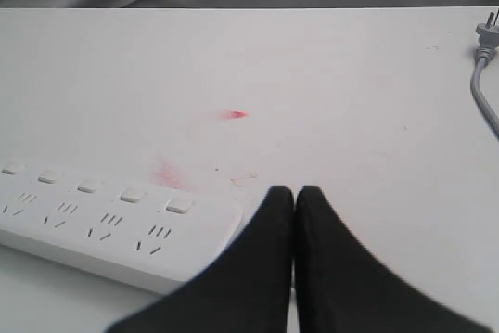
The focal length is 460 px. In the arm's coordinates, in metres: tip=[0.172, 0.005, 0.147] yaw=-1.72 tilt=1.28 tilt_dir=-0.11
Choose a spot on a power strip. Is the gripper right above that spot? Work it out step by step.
Power strip: pixel (146, 236)
Spot straight below the gripper: below the picture
Offset right in the picture ≈ -0.115 m
Offset up in the picture ≈ 0.124 m
Picture right, in the arm's axes = (cos(yaw), sin(yaw)) = (cos(-1.72), sin(-1.72)) = (-0.149, -0.989)
Picture up, in the arm's axes = (-sin(yaw), cos(yaw)) = (0.989, -0.149)
Move = offset right × picture right + offset up × picture up = -0.115 × (-0.149, -0.989) + 0.124 × (0.989, -0.149) = (0.140, 0.095) m
New position = tip + move = (0.172, 0.005) + (0.140, 0.095) = (0.312, 0.100) m
Length of the move = √(0.140² + 0.095²) = 0.169 m
Lined up (within 0.02 m)? 0.169 ≥ 0.02, so no
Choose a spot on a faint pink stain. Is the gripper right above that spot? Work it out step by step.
Faint pink stain: pixel (232, 114)
Spot straight below the gripper: below the picture
Offset right in the picture ≈ -0.080 m
Offset up in the picture ≈ 0.308 m
Picture right, in the arm's axes = (cos(yaw), sin(yaw)) = (cos(-1.72), sin(-1.72)) = (-0.149, -0.989)
Picture up, in the arm's axes = (-sin(yaw), cos(yaw)) = (0.989, -0.149)
Move = offset right × picture right + offset up × picture up = -0.080 × (-0.149, -0.989) + 0.308 × (0.989, -0.149) = (0.317, 0.033) m
New position = tip + move = (0.172, 0.005) + (0.317, 0.033) = (0.489, 0.038) m
Length of the move = √(0.317² + 0.033²) = 0.319 m
Lined up (within 0.02 m)? 0.319 ≥ 0.02, so no
